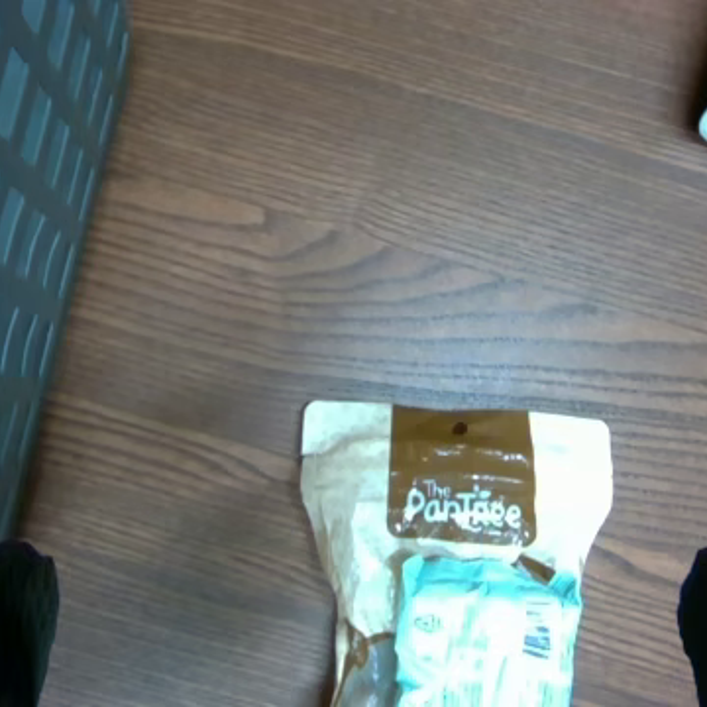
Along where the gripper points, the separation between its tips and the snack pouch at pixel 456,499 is 16.6 cm.
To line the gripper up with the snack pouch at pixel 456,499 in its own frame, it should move 4.7 cm to the right and 11.8 cm down.
